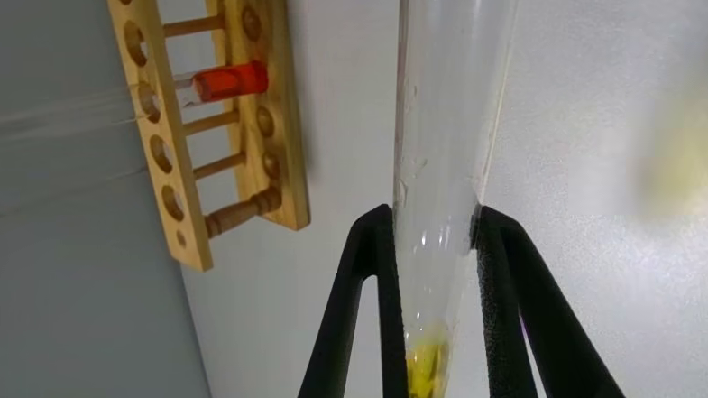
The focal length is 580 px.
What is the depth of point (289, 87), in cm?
35.5
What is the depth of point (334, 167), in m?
0.366
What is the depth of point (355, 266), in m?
0.117
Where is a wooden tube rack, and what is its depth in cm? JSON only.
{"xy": [244, 22], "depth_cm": 34.9}
